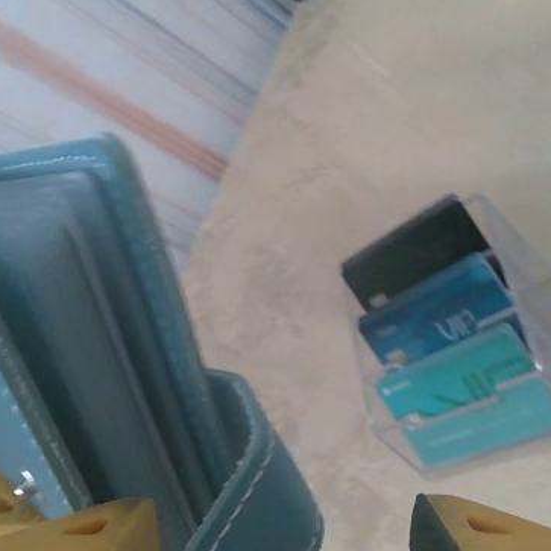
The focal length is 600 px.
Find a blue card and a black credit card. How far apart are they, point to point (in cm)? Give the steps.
Blue card: at (460, 302), depth ≈ 31.2 cm
Black credit card: at (440, 236), depth ≈ 32.2 cm
Gap across the image ≈ 3.7 cm
Depth gap = 32.2 - 31.2 = 1.0 cm
Total distance = sqrt(gap across the image^2 + depth gap^2) = sqrt(3.7^2 + 1.0^2) = 3.8 cm
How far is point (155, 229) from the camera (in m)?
0.083
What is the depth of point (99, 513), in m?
0.083
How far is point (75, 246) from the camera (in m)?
0.079
